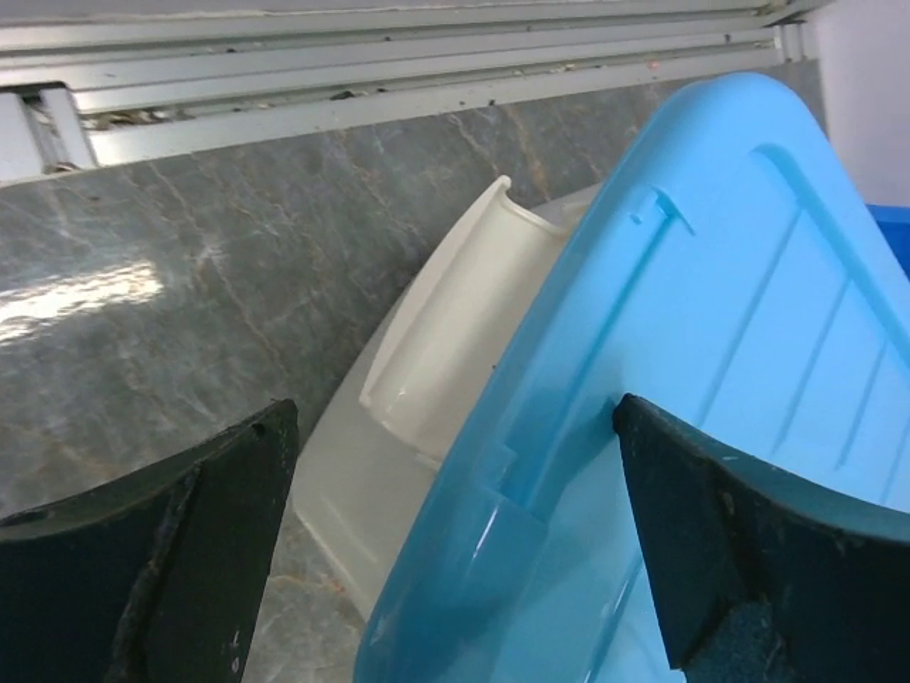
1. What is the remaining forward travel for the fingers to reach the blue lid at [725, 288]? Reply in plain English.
To be level with the blue lid at [725, 288], the gripper must still advance 3.9 cm.
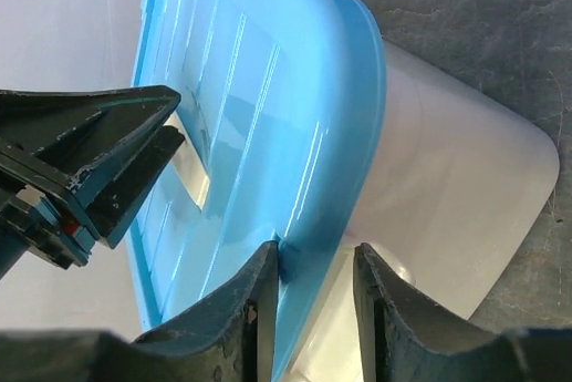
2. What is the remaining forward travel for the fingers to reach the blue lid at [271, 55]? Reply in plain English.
To be level with the blue lid at [271, 55], the gripper must still advance 6.6 cm.
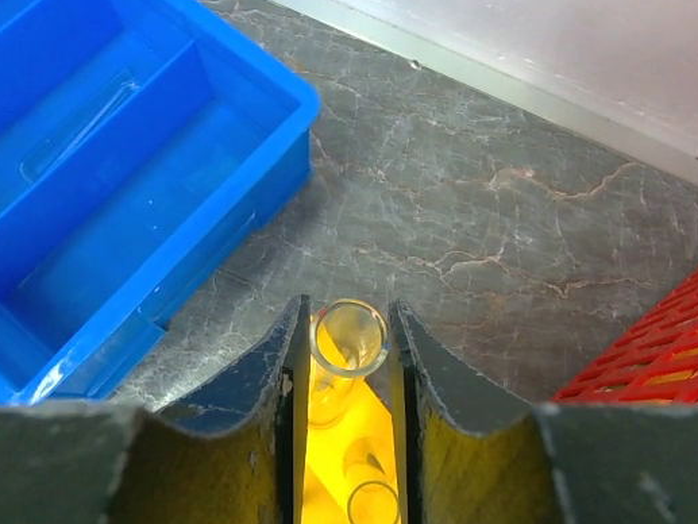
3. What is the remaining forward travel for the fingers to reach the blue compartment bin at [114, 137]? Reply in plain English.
To be level with the blue compartment bin at [114, 137], the gripper must still advance 15.1 cm.
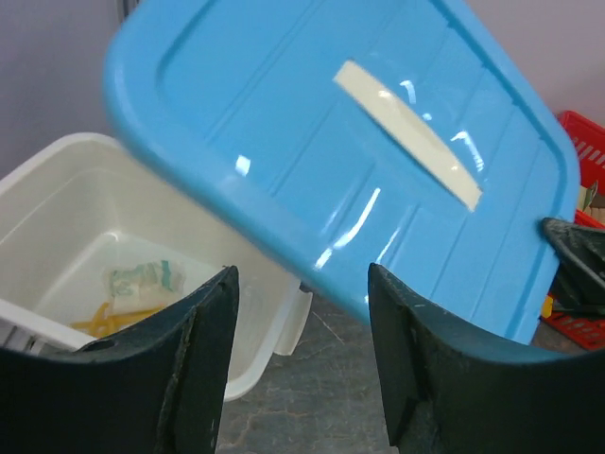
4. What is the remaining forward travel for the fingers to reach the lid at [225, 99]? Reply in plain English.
To be level with the lid at [225, 99], the gripper must still advance 9.4 cm.
